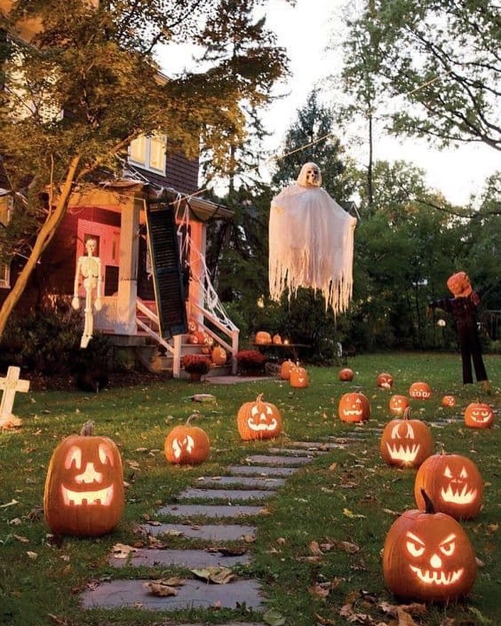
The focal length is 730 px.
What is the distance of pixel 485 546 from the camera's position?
4.14 meters

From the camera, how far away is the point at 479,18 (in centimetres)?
1672

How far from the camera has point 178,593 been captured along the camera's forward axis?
3250 mm

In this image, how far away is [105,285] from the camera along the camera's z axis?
17.8 metres

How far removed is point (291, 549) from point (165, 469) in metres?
2.22

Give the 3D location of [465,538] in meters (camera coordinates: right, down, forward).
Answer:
(1.01, 1.06, 3.43)

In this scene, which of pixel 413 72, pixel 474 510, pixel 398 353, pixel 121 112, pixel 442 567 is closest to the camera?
pixel 442 567

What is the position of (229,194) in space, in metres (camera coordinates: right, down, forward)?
(-0.63, -3.50, 21.59)

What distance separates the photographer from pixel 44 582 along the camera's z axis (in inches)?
131

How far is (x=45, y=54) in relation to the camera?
9516mm

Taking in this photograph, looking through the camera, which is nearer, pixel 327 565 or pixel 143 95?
pixel 327 565

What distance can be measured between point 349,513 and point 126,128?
6.51 metres

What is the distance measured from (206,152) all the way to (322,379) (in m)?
6.40

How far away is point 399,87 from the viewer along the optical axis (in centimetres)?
1711

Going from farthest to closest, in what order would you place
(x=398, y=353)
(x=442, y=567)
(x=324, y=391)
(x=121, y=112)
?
(x=398, y=353)
(x=324, y=391)
(x=121, y=112)
(x=442, y=567)

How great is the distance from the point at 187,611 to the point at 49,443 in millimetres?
4353

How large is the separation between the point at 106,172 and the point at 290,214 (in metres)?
4.26

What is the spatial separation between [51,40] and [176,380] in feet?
21.9

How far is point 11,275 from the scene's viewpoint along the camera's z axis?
14.9 m

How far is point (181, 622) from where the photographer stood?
2932 millimetres

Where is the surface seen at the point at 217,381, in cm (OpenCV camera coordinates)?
(-66, 137, 1469)

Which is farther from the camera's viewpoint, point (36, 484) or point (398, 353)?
point (398, 353)

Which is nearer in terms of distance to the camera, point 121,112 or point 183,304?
point 121,112
